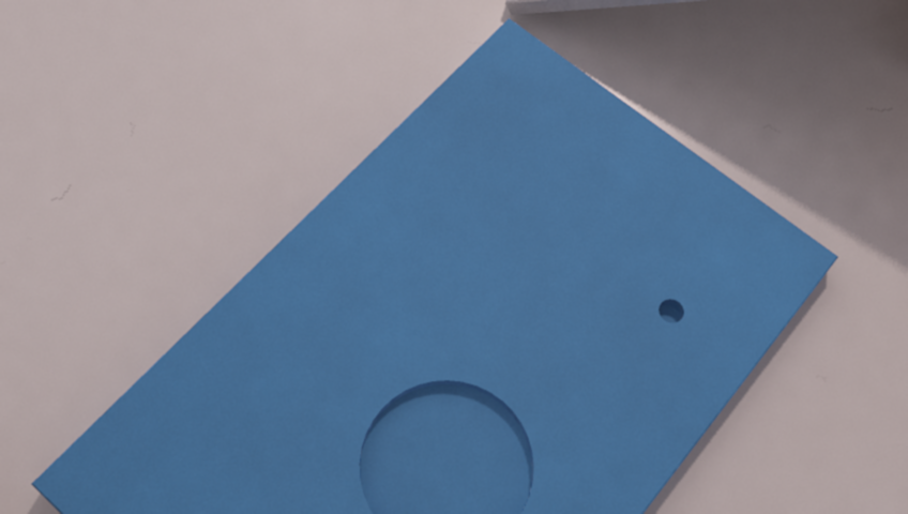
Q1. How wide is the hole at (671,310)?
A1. ~7 millimetres

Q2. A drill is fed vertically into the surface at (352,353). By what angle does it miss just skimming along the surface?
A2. ~90°

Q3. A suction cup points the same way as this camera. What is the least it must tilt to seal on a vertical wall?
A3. ~67°

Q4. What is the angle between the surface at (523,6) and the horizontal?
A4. ~89°

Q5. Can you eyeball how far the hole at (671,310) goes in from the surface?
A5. ~4 millimetres

